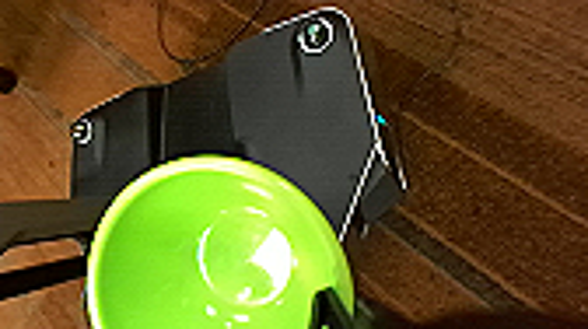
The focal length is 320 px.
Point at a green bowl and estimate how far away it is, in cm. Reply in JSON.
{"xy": [218, 253], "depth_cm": 16.5}
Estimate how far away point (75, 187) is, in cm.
68.9
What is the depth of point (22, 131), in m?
1.192
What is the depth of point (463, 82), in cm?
67.3
